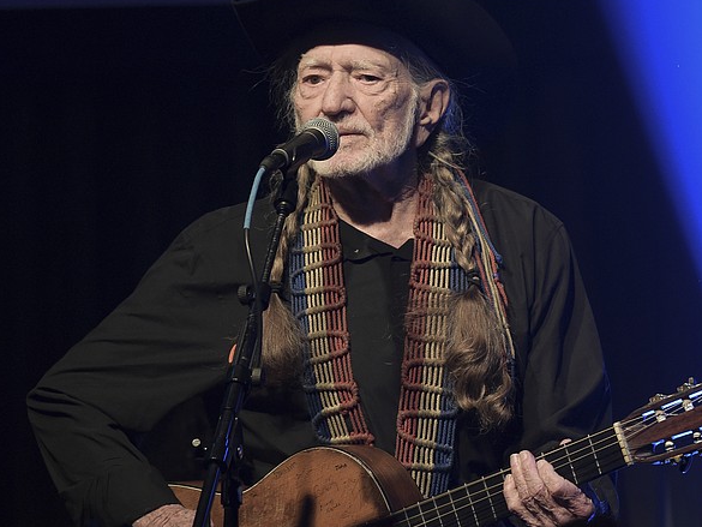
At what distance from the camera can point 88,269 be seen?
988cm

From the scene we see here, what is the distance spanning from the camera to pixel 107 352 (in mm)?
7770

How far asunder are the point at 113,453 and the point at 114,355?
0.48 metres

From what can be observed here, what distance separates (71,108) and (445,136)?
219 cm

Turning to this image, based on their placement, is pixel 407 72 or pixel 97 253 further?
pixel 97 253

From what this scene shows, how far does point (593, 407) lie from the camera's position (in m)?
7.33

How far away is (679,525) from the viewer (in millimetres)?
9601

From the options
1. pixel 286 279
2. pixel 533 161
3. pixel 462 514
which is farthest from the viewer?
pixel 533 161

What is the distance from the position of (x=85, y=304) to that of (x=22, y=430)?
591 mm

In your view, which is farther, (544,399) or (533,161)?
(533,161)

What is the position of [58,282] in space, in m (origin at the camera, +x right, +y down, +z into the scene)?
(-1.22, 0.08, 9.91)

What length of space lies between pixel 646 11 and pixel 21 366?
9.95 feet

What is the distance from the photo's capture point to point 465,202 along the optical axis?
314 inches

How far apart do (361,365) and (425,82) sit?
3.54 feet

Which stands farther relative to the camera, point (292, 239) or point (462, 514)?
point (292, 239)

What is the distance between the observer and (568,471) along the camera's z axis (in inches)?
258

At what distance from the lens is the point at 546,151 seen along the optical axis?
9509 mm

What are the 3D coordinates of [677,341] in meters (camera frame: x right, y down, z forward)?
(1.28, 0.31, 9.29)

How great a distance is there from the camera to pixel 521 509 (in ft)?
21.6

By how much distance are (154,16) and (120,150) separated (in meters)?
0.68

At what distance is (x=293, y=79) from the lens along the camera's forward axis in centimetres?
839

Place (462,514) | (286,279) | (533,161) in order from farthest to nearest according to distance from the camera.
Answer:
(533,161)
(286,279)
(462,514)

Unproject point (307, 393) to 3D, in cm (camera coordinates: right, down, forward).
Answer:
(-14, 41, 754)
